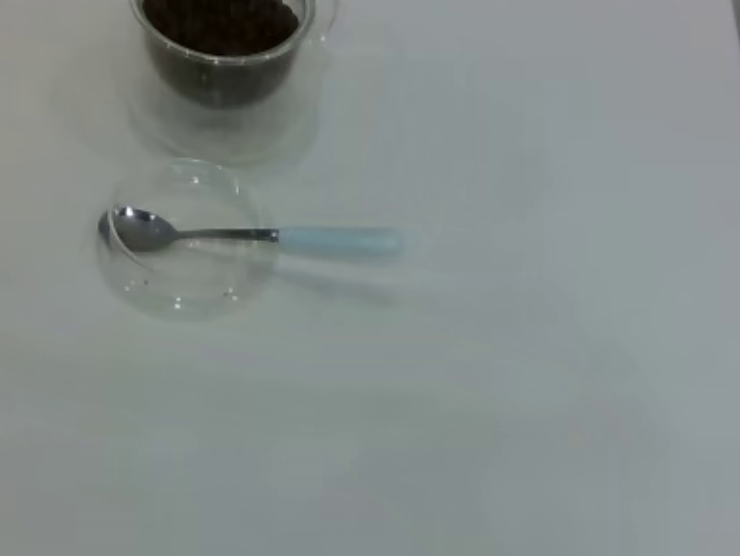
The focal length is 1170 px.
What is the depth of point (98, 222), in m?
0.57
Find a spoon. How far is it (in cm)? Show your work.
Location: (141, 229)
Edge pixels: (98, 226), (399, 251)
Span in the image = √((399 − 98)² + (251 − 226)²) = 302 px
Physical span ≈ 14.8 cm
Distance from the camera = focal length × physical span ÷ span in the image = 1170 × 14.8 ÷ 302 = 57.3 cm
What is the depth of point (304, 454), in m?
0.52
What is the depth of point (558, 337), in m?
0.57
